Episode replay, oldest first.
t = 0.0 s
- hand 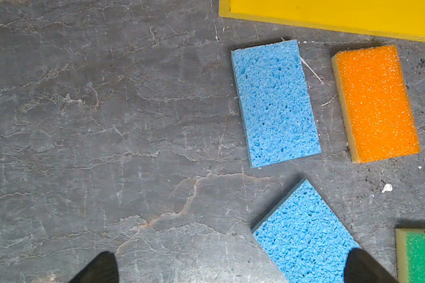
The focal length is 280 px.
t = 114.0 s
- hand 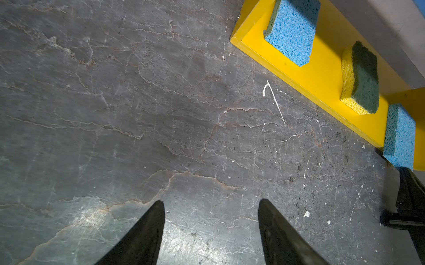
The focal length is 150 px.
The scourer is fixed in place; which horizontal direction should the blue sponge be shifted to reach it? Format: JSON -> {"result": "right"}
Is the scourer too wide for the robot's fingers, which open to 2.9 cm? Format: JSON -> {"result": true}
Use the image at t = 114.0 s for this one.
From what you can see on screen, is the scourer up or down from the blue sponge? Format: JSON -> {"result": "down"}
